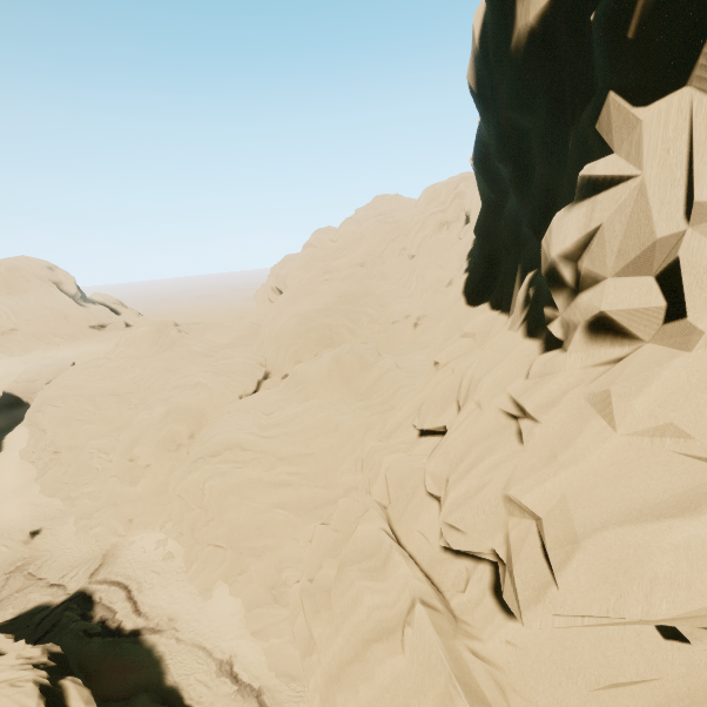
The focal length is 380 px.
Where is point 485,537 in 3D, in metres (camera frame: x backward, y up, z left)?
(-5.81, -2.83, -2.03)

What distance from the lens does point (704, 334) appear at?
451 centimetres

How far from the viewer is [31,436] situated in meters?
41.8

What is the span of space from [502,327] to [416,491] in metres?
5.38

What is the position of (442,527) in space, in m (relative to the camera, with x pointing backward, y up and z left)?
(-6.41, -2.97, -1.50)

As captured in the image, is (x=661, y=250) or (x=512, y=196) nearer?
(x=661, y=250)

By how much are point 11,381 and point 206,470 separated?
65.4 m

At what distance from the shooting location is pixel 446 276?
35509mm

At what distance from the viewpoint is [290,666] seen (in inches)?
831

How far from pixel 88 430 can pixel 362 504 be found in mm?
40436

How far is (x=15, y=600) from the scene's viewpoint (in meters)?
27.3

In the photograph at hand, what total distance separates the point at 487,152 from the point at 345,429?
63.2 feet

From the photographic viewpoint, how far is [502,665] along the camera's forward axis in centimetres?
598

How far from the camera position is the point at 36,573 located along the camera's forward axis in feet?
97.2

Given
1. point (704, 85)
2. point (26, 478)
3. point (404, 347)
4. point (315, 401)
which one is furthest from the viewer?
point (26, 478)

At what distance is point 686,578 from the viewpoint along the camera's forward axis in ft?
12.4

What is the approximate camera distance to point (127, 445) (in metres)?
34.1

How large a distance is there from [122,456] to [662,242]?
133 feet

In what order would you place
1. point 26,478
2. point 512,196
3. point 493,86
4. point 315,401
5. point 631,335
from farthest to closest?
point 26,478, point 315,401, point 512,196, point 493,86, point 631,335

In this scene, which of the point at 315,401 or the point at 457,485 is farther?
the point at 315,401

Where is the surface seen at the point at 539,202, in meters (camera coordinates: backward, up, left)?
(-7.96, 3.15, -3.88)

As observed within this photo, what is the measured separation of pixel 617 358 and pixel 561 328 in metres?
0.96

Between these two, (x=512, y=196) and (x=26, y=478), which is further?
(x=26, y=478)
